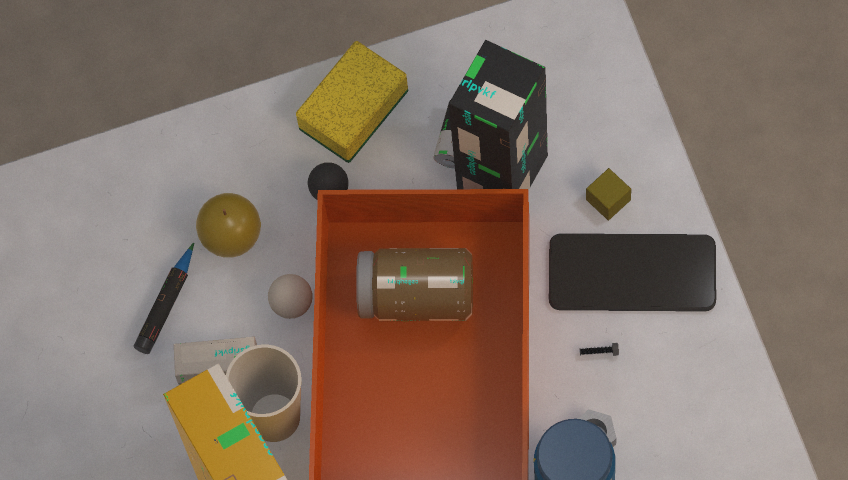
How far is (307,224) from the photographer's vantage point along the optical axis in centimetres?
289.5

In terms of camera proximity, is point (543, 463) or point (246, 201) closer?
point (543, 463)

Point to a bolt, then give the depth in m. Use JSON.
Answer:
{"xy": [601, 350], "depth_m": 2.823}

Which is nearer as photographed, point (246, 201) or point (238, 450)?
point (238, 450)

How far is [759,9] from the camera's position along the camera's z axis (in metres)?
3.634

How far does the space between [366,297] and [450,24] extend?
1.075 ft

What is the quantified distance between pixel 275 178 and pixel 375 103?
0.406 ft

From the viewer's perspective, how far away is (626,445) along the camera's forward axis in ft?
9.174

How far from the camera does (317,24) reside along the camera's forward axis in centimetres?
365.6

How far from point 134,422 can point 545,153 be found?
475 millimetres

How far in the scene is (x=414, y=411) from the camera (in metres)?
2.816

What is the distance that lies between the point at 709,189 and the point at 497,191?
30.79 inches

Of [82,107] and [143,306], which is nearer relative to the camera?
[143,306]

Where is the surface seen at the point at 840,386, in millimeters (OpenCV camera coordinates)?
(484, 170, 3451)

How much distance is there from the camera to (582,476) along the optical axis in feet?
8.724

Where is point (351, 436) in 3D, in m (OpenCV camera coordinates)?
(-0.069, 0.186, 2.810)

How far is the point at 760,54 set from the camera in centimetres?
361.2

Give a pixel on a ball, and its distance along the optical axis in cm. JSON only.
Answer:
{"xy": [290, 296], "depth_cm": 282.4}

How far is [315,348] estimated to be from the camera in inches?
108.95
